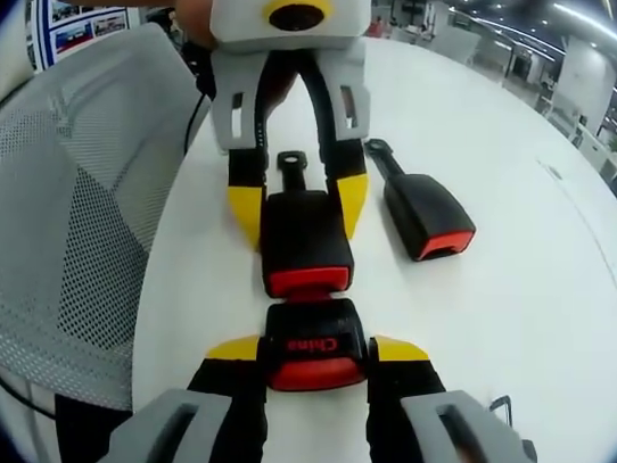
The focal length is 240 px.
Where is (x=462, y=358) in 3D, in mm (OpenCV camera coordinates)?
(104, 84, 121)

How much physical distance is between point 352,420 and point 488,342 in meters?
0.114

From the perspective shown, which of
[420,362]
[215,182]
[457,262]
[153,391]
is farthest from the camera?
[215,182]

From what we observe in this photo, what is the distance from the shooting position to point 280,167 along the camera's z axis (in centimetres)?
22.7

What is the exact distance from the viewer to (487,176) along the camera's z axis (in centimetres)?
24.2

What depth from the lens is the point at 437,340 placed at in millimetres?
131

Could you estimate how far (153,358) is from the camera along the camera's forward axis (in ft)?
0.374

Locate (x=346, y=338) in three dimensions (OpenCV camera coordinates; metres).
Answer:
(0.019, 0.052, 0.109)

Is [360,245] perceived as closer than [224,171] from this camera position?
Yes

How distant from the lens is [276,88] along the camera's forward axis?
13.5 cm

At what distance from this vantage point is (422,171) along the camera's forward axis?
0.770ft

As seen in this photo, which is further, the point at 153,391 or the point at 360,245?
the point at 360,245

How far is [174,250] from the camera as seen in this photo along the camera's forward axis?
6.67 inches

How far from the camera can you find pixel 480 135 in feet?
1.017

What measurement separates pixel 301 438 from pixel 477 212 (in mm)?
247

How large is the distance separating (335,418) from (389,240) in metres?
0.132

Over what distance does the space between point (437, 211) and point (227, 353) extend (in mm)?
158

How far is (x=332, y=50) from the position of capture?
0.361 feet

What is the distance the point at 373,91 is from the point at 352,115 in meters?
0.326

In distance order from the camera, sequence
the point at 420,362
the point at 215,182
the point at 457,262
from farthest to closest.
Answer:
the point at 215,182 → the point at 457,262 → the point at 420,362

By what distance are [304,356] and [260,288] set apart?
64 millimetres

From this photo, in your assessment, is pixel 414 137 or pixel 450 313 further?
pixel 414 137

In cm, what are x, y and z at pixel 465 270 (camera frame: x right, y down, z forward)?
(12.9, 3.0, 16.7)
